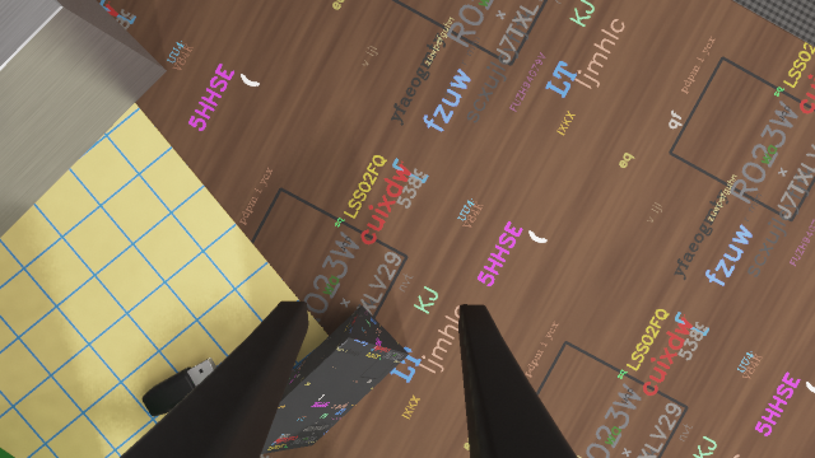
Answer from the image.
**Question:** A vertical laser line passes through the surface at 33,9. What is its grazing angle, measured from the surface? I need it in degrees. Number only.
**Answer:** 90

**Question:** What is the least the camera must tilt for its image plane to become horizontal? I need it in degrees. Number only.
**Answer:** 2

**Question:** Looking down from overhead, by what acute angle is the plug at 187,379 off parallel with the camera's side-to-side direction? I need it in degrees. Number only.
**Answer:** 29

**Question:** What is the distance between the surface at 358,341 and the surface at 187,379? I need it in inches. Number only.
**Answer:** 4

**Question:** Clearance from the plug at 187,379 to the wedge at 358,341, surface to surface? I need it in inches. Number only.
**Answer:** 1

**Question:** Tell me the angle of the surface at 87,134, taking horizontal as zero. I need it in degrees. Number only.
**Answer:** 90

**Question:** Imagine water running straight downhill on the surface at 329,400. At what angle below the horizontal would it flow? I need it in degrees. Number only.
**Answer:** 62

